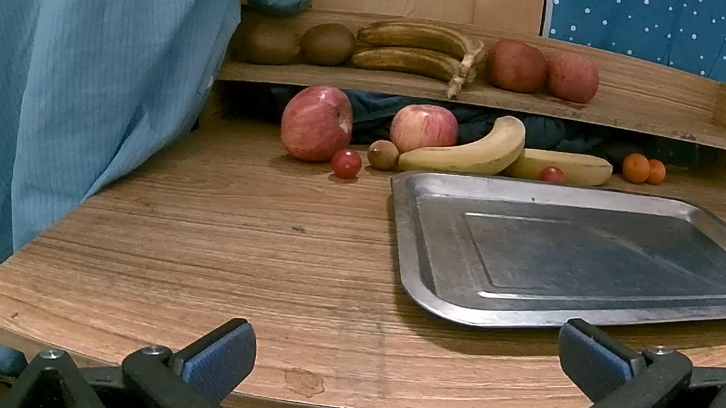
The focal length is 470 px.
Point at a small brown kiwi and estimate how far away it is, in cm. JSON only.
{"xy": [326, 44], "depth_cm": 49.7}
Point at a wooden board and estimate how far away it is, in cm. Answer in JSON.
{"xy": [222, 228], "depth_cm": 27.2}
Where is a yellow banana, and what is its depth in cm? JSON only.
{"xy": [501, 147], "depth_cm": 39.8}
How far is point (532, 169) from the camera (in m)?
0.42
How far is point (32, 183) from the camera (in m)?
0.26
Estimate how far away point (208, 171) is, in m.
0.36
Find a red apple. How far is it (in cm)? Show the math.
Location: (316, 127)
Edges: (316, 86), (316, 161)
Size in pixels = 161 - 86 = 75 px
Actual size: about 6.3 cm
Depth = focal length * actual size / size in pixels = 470 * 6.3 / 75 = 39.5 cm
